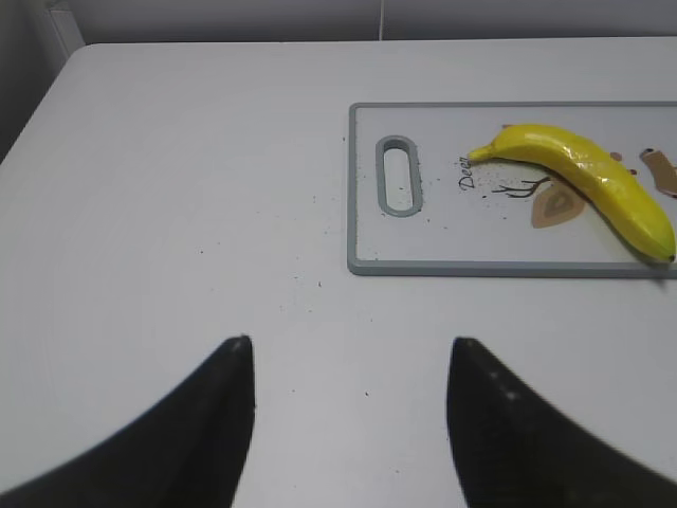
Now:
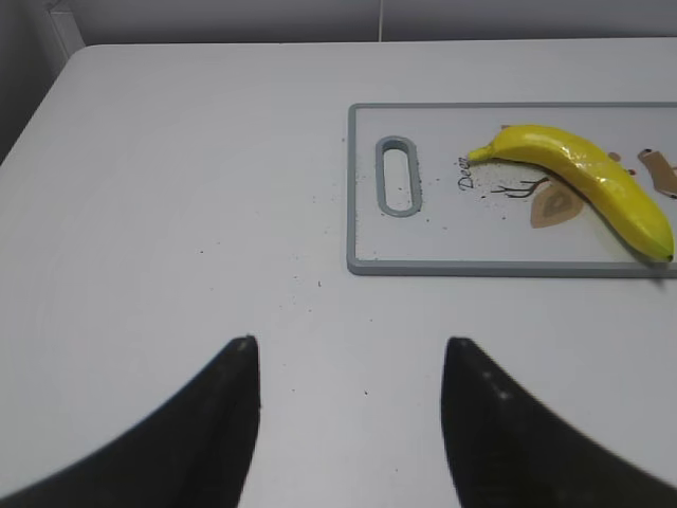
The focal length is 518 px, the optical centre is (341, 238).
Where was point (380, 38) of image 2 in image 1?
[380, 37]
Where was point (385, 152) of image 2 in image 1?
[386, 152]
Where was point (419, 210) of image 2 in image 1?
[420, 209]
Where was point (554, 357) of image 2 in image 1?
[555, 357]
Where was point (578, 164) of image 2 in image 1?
[579, 164]
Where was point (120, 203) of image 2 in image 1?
[120, 203]
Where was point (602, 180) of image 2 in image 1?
[603, 180]
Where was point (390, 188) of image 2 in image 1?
[391, 188]
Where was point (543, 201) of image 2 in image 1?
[544, 201]
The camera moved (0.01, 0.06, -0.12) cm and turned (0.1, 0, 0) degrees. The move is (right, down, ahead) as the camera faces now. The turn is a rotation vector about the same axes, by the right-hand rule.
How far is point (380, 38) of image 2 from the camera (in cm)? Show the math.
In image 1: (380, 37)
Lens distortion: small
With the camera's turn undone = (380, 37) rotated by (-0.1, 0, 0) degrees = (380, 38)
Shift in x = 380 - 380 = 0 px, too small to triangulate
Estimated depth ~ 70.1 cm
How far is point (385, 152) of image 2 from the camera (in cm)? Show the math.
In image 1: (386, 152)
Lens distortion: small
With the camera's turn undone = (386, 152) rotated by (-0.1, 0, 0) degrees = (386, 153)
Shift in x = 386 - 385 = 1 px, too small to triangulate
Estimated depth ~ 51.8 cm
